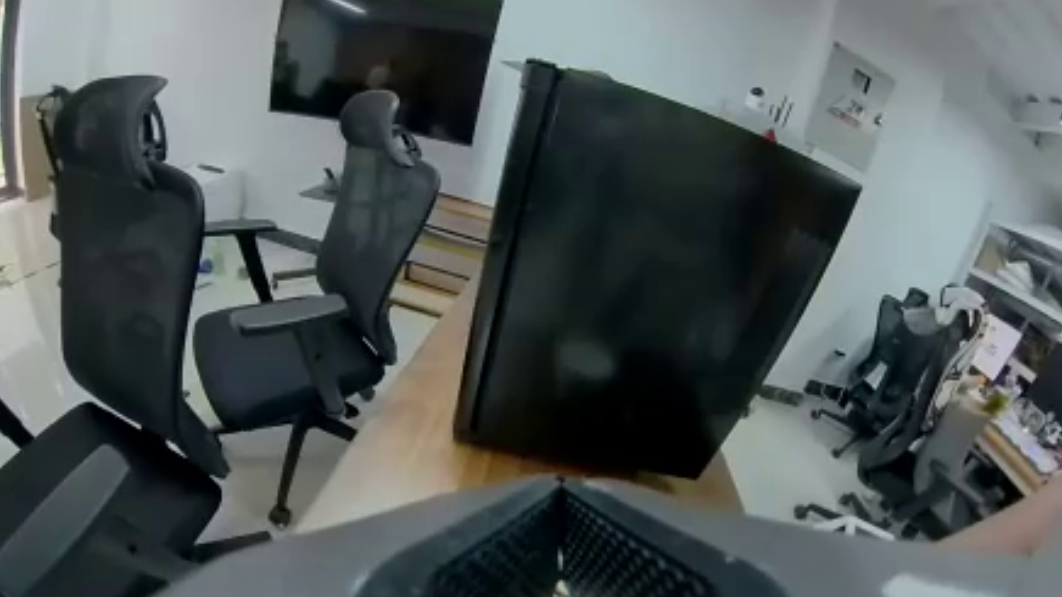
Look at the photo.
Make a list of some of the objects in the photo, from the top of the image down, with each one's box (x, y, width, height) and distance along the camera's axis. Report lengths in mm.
1. black mini fridge: [455, 61, 405, 417]; 369 mm
2. black office chair: [195, 90, 243, 436]; 846 mm

